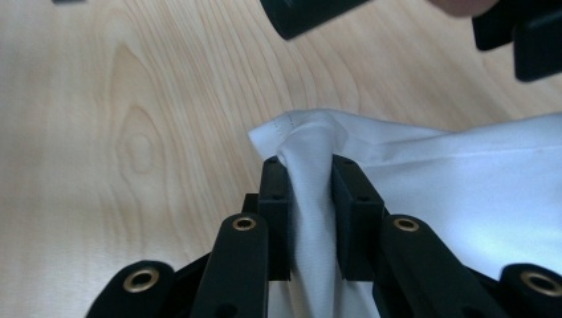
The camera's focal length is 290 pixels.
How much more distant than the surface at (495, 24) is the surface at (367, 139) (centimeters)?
6.3

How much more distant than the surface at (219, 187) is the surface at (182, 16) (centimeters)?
7.2

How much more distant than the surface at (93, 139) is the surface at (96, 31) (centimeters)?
4.7

